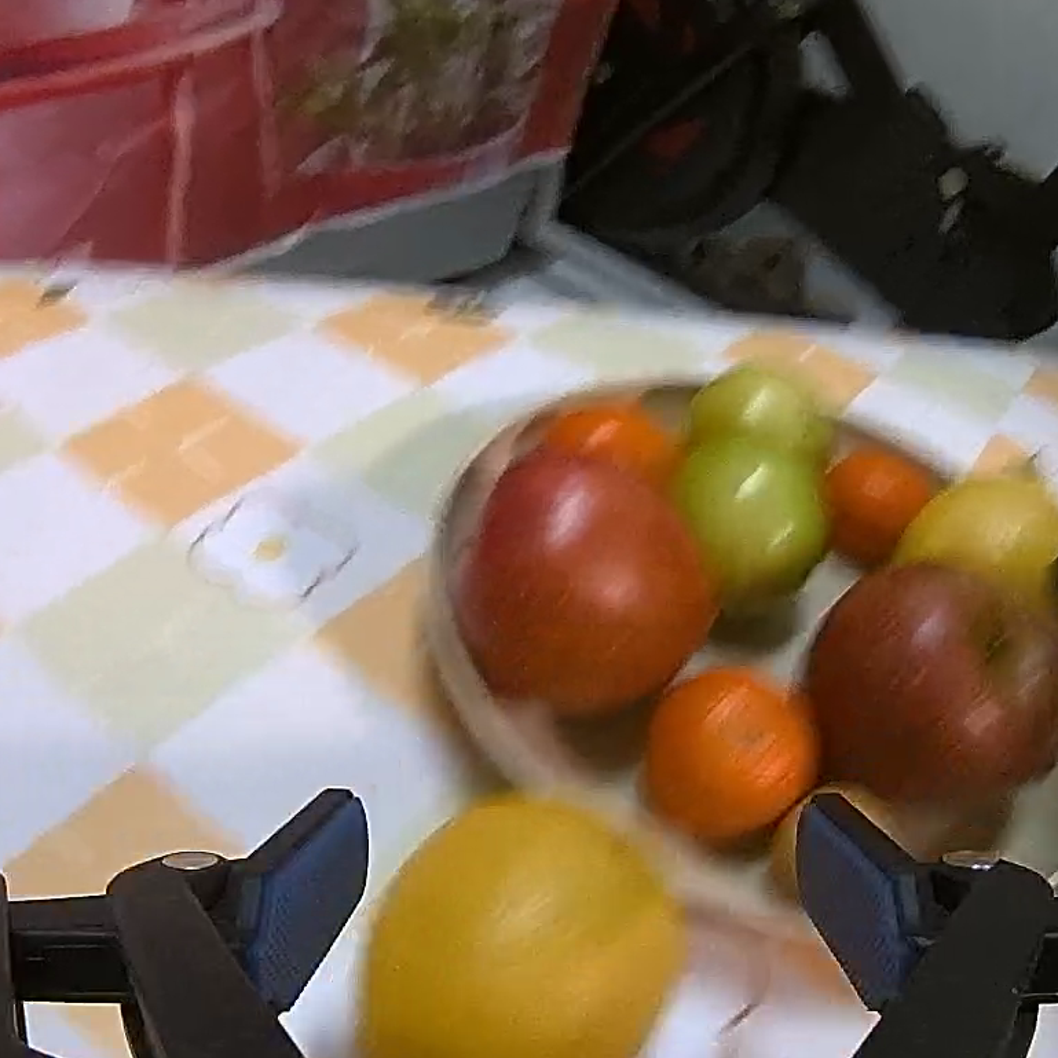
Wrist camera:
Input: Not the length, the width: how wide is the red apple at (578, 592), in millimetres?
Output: ~57 millimeters
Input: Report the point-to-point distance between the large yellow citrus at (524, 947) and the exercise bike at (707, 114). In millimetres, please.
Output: ~1258 millimeters
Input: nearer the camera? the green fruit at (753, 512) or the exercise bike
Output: the green fruit
